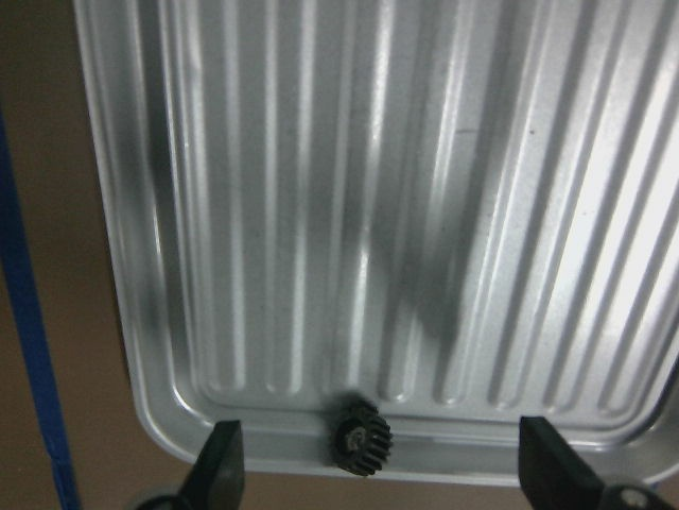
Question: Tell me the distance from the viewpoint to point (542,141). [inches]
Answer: 5.6 inches.

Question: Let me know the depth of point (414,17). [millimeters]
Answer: 128 millimeters.

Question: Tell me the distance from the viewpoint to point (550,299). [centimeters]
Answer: 16.3 centimeters.

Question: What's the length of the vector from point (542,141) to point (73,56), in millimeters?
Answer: 133 millimeters.

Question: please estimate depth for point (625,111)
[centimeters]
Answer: 13.7 centimeters.

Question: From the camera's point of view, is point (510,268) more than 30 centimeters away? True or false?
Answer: False.

